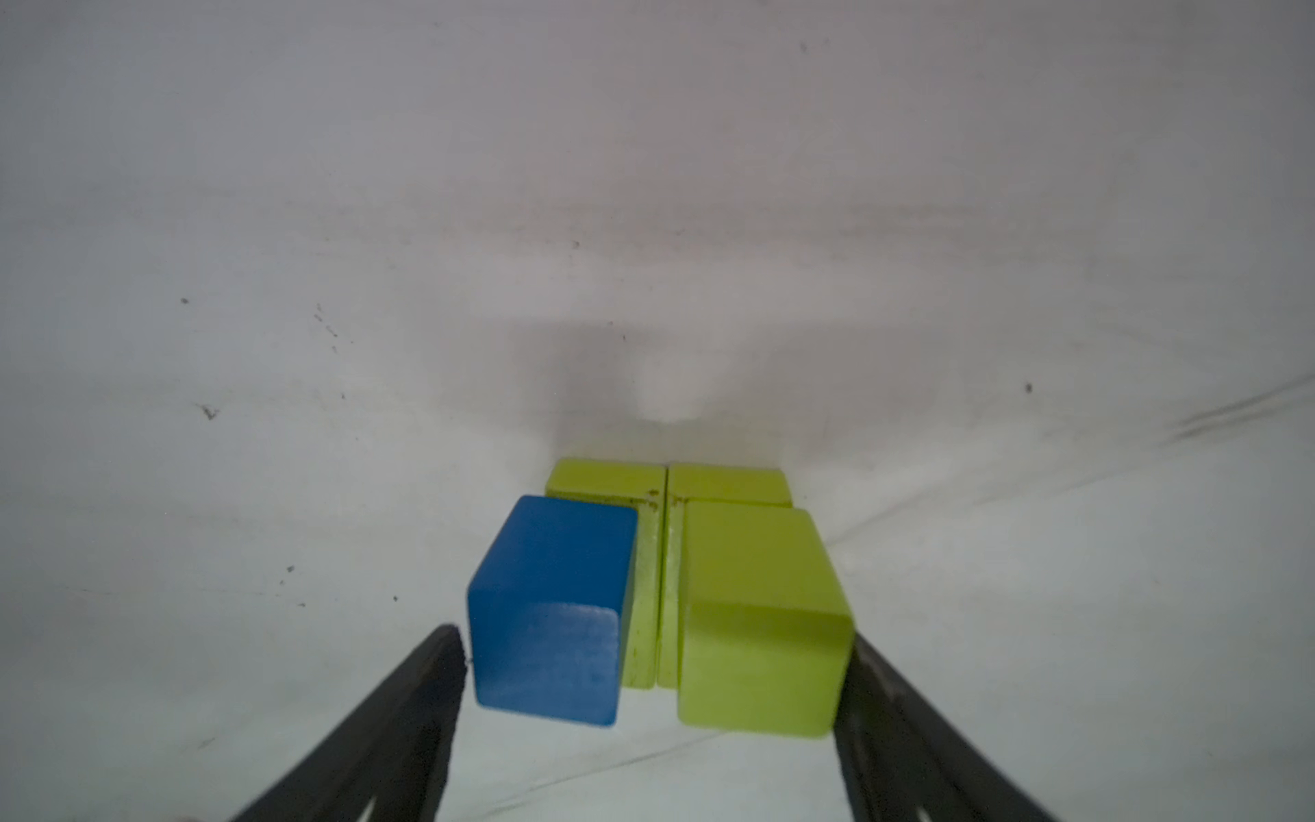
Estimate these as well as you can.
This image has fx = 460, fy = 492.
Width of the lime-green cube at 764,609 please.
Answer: From the image, the width of the lime-green cube at 764,609 is estimated at 3 centimeters.
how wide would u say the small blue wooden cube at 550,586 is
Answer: The real-world width of the small blue wooden cube at 550,586 is close to 3 centimeters.
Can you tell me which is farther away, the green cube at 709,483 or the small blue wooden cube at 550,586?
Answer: Of the two, the green cube at 709,483 and the small blue wooden cube at 550,586, the farther is the green cube.
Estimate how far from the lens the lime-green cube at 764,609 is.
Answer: The lime-green cube at 764,609 sits 8 centimeters from the camera.
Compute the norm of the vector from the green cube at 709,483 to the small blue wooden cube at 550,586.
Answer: In the real scene, the green cube at 709,483 and the small blue wooden cube at 550,586 are separated by 5 centimeters, point to point.
